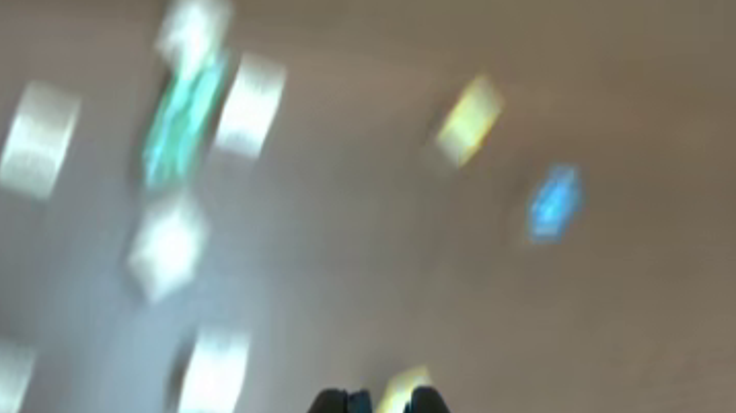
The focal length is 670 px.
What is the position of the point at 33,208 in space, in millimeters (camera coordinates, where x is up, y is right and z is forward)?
(-1, -190, 377)

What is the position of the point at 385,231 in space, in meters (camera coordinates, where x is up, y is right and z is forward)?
(-0.017, 0.012, 0.474)

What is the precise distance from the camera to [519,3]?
0.480 metres

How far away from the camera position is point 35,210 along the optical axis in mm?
377

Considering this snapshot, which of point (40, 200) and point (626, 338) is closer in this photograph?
point (40, 200)

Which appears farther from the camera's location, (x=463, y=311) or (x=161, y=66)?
(x=463, y=311)

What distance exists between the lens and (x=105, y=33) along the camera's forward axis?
1.371 feet

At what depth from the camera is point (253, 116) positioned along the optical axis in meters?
0.423

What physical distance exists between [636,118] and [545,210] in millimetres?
180

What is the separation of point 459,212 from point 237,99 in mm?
188

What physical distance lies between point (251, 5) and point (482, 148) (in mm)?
206

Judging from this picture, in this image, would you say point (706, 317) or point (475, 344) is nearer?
point (475, 344)

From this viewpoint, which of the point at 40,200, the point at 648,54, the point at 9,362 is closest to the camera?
the point at 9,362

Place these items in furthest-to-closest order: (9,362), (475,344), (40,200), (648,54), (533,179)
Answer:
1. (648,54)
2. (533,179)
3. (475,344)
4. (40,200)
5. (9,362)

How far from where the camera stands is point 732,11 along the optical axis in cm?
51.1

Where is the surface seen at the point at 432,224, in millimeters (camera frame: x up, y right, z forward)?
(-13, 47, 492)

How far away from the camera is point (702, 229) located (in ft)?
2.024

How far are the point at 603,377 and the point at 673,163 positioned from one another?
0.220 m

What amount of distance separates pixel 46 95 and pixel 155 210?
0.306 feet

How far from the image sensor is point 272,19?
0.474 meters

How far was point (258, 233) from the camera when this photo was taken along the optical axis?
433 millimetres

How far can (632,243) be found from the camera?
0.574 m

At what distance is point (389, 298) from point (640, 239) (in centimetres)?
25.1
